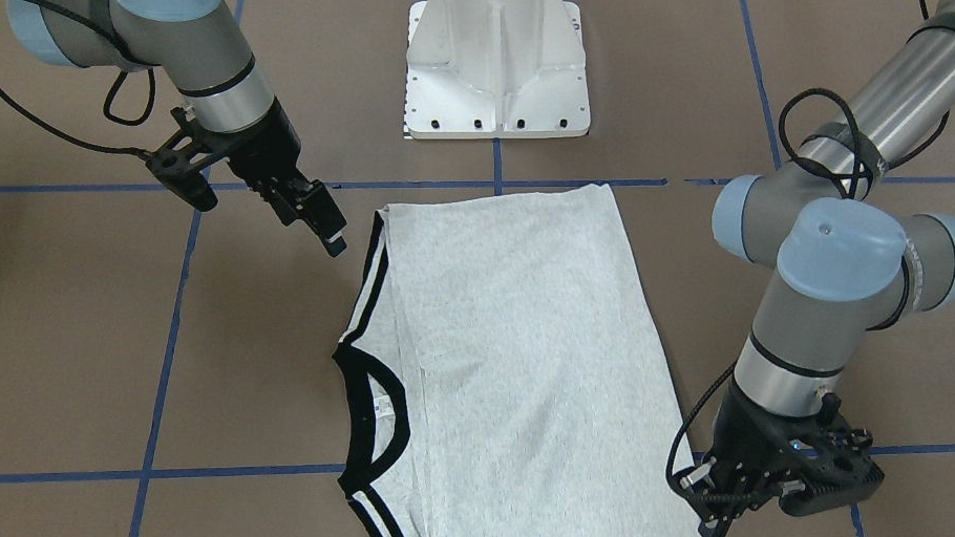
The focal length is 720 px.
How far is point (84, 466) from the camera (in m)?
0.811
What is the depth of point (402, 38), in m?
1.088
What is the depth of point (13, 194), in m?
0.960
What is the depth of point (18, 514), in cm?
78.6
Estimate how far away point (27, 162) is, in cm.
97.4
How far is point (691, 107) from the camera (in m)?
1.073
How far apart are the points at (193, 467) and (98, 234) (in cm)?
35.7
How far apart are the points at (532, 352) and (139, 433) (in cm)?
46.1
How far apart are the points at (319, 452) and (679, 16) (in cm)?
86.2
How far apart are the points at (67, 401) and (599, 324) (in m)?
0.633
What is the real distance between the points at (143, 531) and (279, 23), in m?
0.780
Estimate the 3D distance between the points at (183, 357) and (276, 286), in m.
0.139
